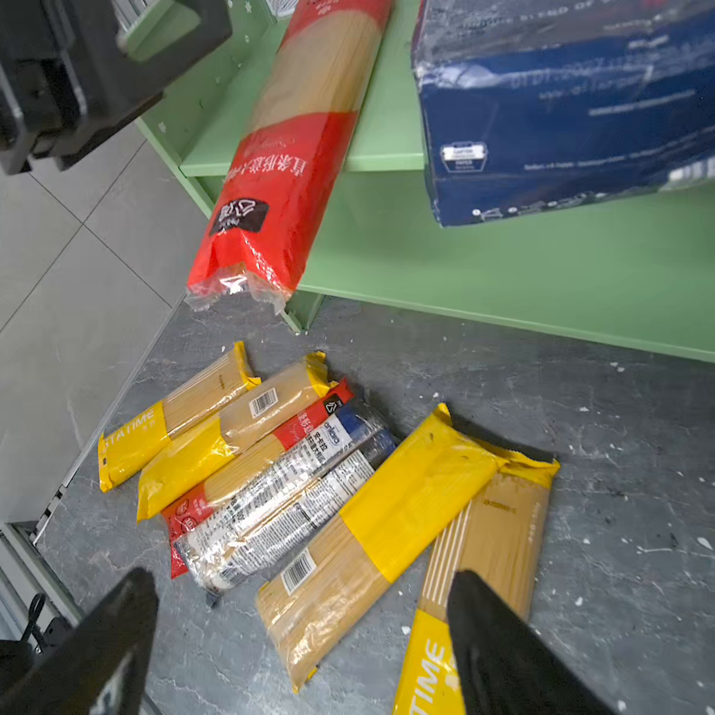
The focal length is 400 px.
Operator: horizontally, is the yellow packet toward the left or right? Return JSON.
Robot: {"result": "left"}
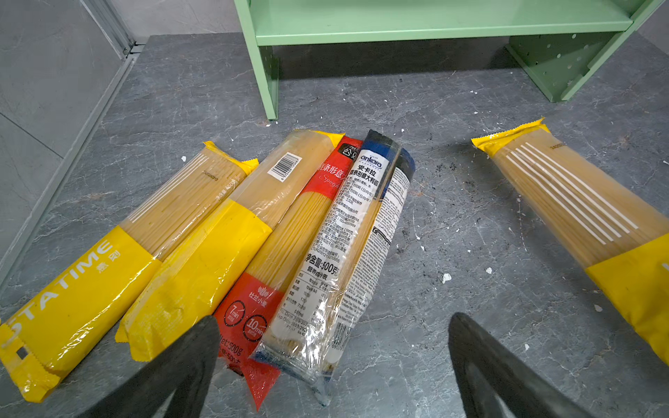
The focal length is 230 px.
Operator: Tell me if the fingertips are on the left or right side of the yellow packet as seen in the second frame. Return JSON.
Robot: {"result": "right"}
